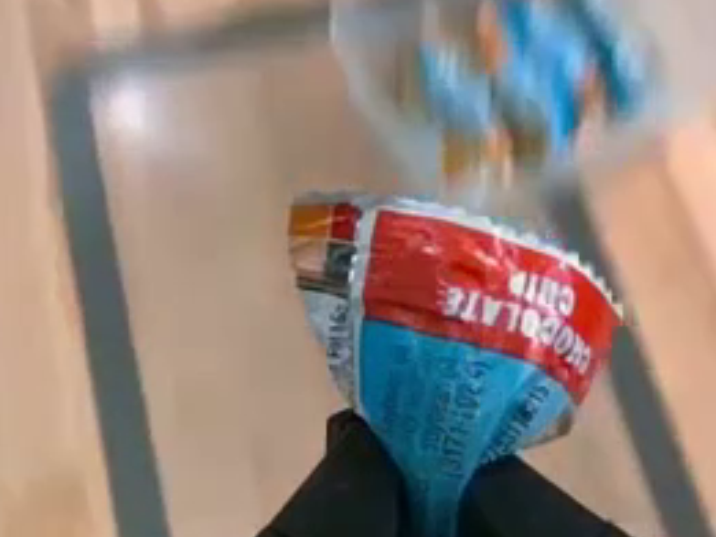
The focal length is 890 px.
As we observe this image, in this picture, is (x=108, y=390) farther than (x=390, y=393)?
Yes

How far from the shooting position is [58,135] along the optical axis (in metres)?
0.55

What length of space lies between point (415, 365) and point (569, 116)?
1.455ft

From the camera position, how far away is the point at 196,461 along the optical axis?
0.47 meters

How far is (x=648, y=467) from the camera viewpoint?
0.47 metres

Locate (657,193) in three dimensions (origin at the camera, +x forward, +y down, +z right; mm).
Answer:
(524, -43, 174)

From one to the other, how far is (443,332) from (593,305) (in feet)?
0.06

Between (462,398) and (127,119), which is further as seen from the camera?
(127,119)

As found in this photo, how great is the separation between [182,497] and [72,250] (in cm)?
15.9

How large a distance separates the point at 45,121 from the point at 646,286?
1.215 ft

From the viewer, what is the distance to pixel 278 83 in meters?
0.56

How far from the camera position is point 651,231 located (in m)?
0.52

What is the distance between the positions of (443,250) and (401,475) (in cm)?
2.3

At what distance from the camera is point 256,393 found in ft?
1.59

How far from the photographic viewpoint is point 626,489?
461 mm

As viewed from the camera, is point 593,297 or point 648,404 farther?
point 648,404

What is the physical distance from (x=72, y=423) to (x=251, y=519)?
0.366 feet

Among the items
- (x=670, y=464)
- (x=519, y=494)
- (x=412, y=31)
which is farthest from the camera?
(x=412, y=31)

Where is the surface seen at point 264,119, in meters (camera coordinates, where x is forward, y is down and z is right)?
(0.547, -0.090, -0.057)

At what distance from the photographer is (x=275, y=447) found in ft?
1.55

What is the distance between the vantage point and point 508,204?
51.6cm

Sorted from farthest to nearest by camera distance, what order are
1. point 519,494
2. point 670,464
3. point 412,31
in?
point 412,31
point 670,464
point 519,494

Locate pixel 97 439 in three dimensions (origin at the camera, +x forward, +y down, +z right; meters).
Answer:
(0.476, 0.093, -0.141)
